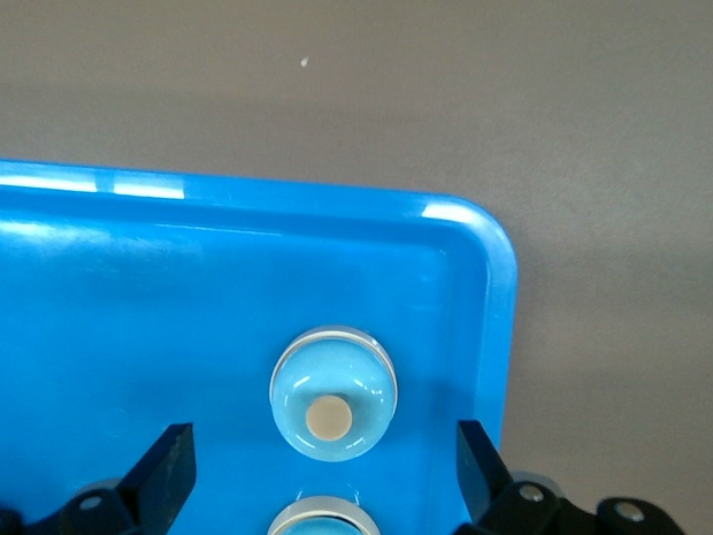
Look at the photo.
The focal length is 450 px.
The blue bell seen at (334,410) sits 0.193 m from the camera.
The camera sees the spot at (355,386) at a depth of 0.200 m.
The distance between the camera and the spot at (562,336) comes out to 0.233 m.
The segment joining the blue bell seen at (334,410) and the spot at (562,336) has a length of 0.127 m.
